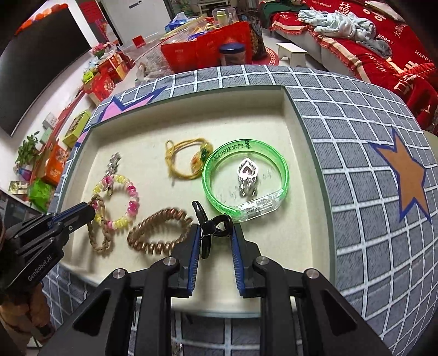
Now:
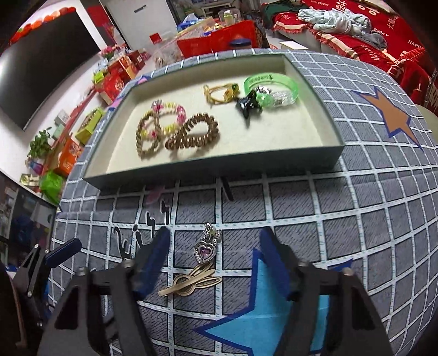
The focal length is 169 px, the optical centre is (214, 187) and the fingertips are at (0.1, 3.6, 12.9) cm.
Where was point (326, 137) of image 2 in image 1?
[320, 261]
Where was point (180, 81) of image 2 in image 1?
[148, 121]
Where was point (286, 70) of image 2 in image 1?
[285, 111]
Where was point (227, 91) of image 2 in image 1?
[195, 160]
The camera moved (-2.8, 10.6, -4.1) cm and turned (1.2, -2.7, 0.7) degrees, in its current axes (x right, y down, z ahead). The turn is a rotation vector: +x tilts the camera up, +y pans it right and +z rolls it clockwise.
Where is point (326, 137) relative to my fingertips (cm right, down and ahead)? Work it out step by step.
Match in image 1: (320, 261)
Lens distortion: too large to triangulate
Estimated depth ≈ 13.6 cm
Right of the camera ≈ 11.3 cm
Down from the camera ≈ -5.0 cm
From the fingertips = (right, down, depth) - fingertips = (11.3, -5.0, 13.6) - (0.1, 3.6, 12.9) = (11.2, -8.6, 0.7) cm
Between the fingers? no
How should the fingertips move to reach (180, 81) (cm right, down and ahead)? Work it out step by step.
Match in image 1: (148, 121)
Lens distortion: too large to triangulate
Estimated depth ≈ 25.3 cm
Right of the camera ≈ -6.0 cm
Down from the camera ≈ -18.7 cm
From the fingertips = (right, down, depth) - fingertips = (-6.0, -18.7, 25.3) - (0.1, 3.6, 12.9) = (-6.1, -22.3, 12.4) cm
Between the fingers? no
